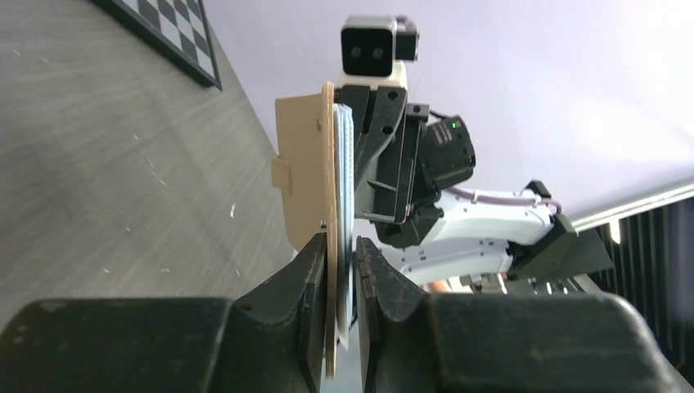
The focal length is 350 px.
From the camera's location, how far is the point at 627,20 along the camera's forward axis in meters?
0.663

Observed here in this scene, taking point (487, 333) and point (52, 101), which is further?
point (52, 101)

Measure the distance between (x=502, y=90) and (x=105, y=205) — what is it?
0.709 meters

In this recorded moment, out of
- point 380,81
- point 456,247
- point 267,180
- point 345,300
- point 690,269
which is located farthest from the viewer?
point 690,269

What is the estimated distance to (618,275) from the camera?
3.387 metres

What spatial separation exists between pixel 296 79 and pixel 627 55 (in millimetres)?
656

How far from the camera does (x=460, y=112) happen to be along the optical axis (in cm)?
73.7

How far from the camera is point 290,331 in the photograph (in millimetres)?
60

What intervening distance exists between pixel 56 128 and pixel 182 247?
14.9 centimetres

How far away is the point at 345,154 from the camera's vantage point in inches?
4.74

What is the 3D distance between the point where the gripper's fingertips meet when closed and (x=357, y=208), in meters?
0.062

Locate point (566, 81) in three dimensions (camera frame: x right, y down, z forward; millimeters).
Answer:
(446, -235, 711)

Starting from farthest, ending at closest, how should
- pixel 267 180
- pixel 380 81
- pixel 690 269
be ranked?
1. pixel 690 269
2. pixel 267 180
3. pixel 380 81

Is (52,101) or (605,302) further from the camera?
(52,101)

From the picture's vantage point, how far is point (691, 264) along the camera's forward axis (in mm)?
2722

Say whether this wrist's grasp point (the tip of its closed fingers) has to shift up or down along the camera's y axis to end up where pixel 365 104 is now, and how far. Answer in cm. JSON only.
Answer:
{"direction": "up", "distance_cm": 8.7}

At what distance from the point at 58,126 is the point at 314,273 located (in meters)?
0.288

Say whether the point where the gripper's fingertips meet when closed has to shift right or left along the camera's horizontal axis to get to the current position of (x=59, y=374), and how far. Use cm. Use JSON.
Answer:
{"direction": "left", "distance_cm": 2.1}

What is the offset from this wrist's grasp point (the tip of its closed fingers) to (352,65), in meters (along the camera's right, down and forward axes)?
(0.007, -0.127, 0.142)

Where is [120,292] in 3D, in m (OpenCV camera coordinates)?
(-0.178, 0.075, 0.275)

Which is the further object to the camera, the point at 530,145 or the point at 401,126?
the point at 530,145

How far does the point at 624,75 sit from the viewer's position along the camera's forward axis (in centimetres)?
70.6

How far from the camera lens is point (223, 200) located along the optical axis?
471 mm

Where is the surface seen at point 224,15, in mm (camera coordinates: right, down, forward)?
(-229, -339, 656)

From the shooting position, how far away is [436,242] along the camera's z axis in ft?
1.727

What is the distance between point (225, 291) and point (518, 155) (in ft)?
2.199

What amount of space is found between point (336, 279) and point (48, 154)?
262 mm
